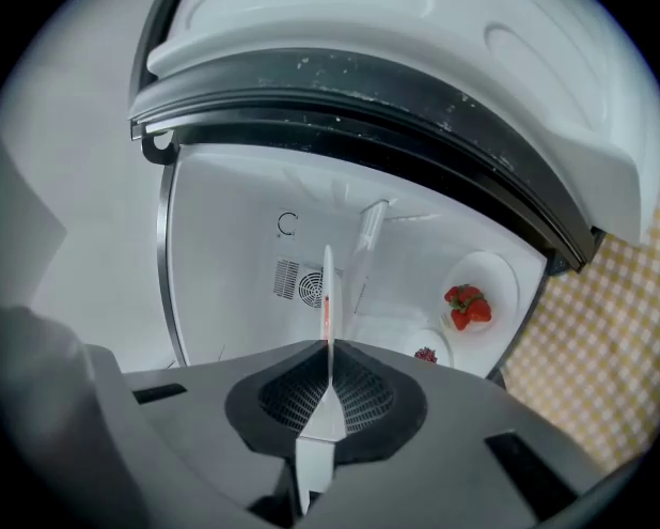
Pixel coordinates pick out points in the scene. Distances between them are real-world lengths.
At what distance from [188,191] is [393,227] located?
1.051 ft

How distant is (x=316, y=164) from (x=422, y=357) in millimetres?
365

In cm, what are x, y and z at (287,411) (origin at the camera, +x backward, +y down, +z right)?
(-6.4, 7.5, -2.2)

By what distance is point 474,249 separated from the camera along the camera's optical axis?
0.670 ft

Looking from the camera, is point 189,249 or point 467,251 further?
point 467,251

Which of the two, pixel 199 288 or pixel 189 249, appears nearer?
pixel 189 249

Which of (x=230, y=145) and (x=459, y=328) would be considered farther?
(x=459, y=328)

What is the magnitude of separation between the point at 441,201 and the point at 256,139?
0.14 metres

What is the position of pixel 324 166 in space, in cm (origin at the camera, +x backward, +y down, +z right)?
(-10.3, -6.9, -0.4)

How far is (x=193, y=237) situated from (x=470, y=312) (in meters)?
0.37

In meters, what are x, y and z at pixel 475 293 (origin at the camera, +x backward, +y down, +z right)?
(-0.190, 0.043, 0.217)

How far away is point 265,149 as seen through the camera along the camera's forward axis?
0.323 feet

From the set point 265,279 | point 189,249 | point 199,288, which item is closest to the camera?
point 189,249

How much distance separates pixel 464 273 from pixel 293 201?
12.81 inches

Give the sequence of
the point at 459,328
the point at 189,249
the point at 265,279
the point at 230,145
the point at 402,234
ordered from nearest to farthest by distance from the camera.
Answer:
the point at 230,145 → the point at 189,249 → the point at 459,328 → the point at 402,234 → the point at 265,279

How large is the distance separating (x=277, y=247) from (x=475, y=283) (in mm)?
367

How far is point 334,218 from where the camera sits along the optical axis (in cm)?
30.5

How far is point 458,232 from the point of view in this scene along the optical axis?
15.0cm

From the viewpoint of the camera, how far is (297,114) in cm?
6.0

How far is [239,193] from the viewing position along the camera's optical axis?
0.635ft

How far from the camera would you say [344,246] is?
31.7 cm

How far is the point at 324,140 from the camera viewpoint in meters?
0.08

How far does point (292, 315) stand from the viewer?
1.204 feet
